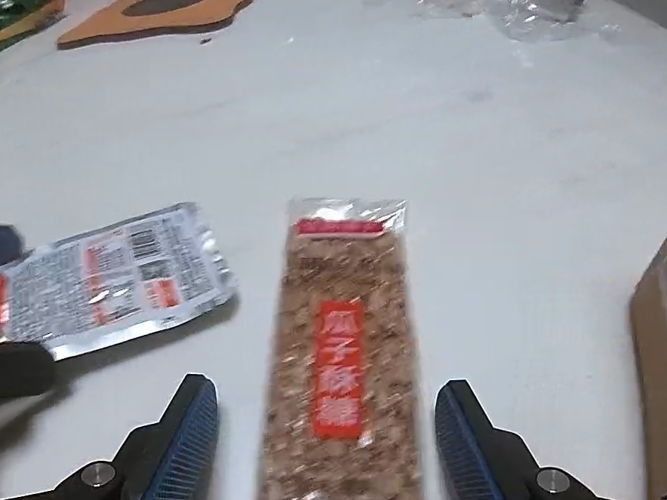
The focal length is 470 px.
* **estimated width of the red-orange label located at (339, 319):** 1.3 cm
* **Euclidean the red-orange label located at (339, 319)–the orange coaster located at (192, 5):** 39.5 cm
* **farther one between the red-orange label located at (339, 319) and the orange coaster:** The orange coaster
